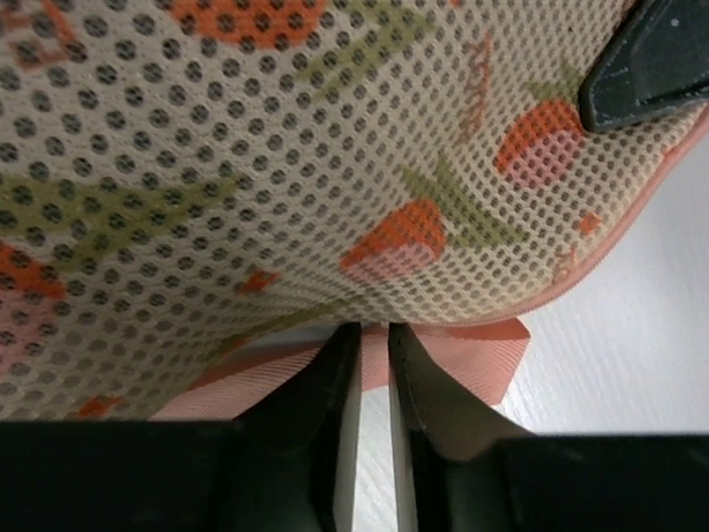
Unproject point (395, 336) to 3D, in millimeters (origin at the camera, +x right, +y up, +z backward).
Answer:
(9, -17, -126)

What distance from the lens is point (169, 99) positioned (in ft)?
0.25

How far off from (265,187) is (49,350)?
4.4 cm

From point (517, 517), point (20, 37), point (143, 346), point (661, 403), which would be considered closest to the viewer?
point (517, 517)

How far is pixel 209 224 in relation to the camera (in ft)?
0.29

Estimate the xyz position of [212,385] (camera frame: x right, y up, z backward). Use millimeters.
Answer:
(-35, -29, -129)

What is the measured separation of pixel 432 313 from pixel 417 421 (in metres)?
0.07

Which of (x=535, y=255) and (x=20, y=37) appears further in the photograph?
(x=535, y=255)

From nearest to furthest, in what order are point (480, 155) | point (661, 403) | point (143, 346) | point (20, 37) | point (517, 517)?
point (517, 517)
point (20, 37)
point (143, 346)
point (480, 155)
point (661, 403)

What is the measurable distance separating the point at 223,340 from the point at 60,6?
0.07 m

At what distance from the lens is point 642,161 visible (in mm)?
133

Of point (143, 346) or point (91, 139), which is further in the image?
point (143, 346)

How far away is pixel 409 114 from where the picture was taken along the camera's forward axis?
10.0 centimetres

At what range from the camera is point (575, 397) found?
0.20 m

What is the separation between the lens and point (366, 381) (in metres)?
0.15

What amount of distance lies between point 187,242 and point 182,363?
0.03m

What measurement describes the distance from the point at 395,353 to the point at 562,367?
3.99 inches

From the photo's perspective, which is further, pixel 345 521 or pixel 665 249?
pixel 665 249

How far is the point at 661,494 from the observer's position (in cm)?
3.0

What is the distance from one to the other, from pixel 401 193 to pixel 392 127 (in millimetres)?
15

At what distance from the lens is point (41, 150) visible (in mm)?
73

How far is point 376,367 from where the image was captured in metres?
0.15

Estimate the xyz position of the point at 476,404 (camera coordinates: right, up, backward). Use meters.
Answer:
(0.020, -0.023, -0.085)
